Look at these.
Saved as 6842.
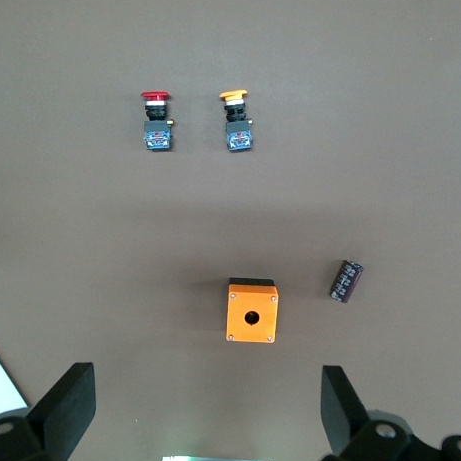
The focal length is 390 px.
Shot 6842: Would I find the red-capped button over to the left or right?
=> Left
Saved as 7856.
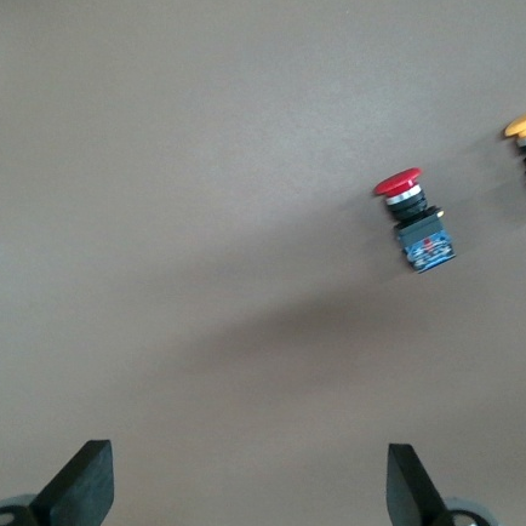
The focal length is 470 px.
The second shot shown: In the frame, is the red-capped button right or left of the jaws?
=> Right
